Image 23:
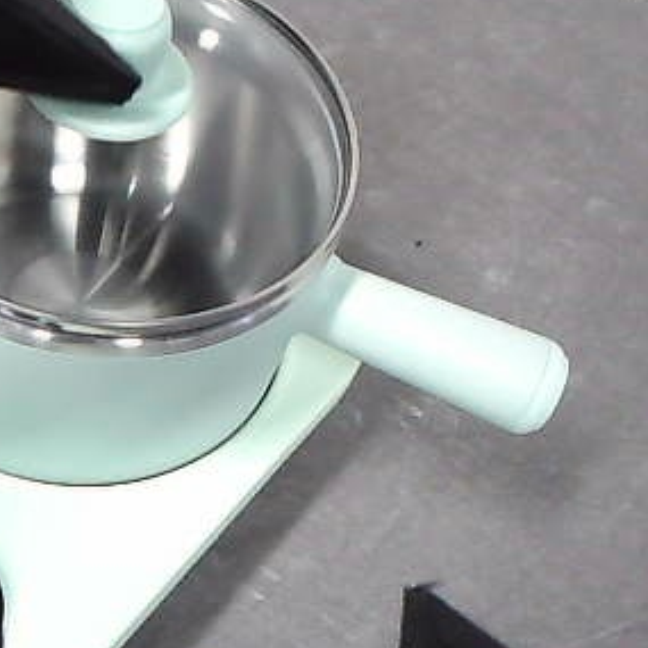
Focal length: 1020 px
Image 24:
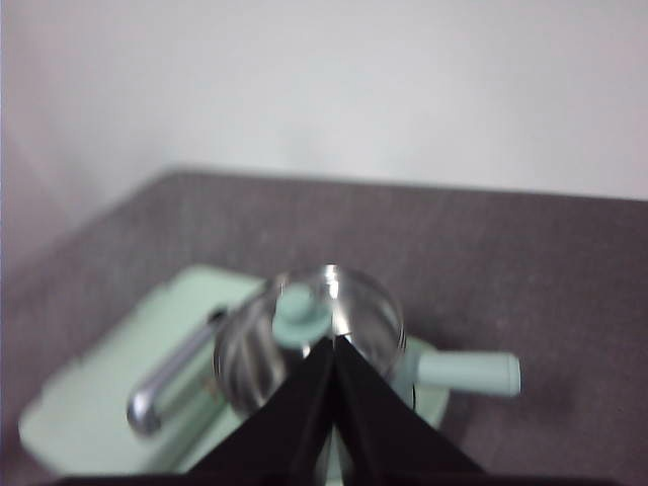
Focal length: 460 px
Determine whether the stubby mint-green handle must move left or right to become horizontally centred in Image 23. left
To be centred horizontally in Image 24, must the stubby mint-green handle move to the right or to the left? left
